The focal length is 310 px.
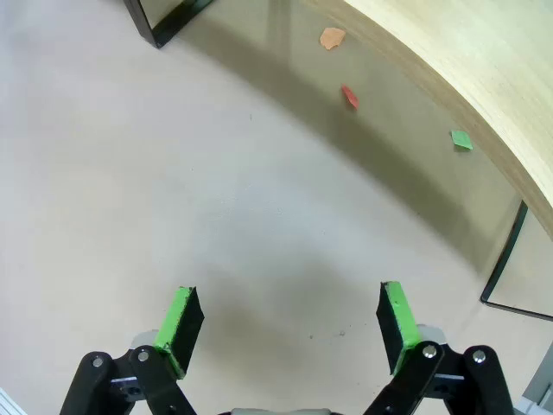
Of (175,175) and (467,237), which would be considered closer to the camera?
(175,175)

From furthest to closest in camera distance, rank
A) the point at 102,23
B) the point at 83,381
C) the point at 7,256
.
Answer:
the point at 102,23 > the point at 7,256 > the point at 83,381

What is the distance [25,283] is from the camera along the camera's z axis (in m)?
0.22

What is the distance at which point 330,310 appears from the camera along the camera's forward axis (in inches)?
9.65

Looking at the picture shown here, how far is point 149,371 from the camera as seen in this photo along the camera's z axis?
0.08 m

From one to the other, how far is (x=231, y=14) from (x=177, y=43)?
0.06m

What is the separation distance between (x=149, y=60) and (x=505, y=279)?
41.4cm

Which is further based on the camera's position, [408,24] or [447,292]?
[447,292]

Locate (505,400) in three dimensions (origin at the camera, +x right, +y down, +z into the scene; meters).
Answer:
(0.069, 0.056, 0.062)

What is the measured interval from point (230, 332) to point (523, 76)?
0.26 metres

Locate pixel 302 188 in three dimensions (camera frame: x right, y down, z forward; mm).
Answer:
(22, -19, 249)

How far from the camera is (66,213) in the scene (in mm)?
230

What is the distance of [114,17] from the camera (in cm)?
24.2

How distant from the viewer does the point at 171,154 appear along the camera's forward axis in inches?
9.48

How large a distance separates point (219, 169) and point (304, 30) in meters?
0.15

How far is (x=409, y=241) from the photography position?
0.835ft

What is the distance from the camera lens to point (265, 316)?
24.0cm

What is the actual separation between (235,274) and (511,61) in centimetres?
23.0

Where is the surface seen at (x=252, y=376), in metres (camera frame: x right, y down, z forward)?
(-0.019, 0.138, 0.236)

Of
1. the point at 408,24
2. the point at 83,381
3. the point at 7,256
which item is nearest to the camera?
the point at 83,381

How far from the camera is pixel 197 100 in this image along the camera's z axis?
0.804 feet

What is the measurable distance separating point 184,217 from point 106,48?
0.606ft

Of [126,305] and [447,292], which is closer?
[126,305]
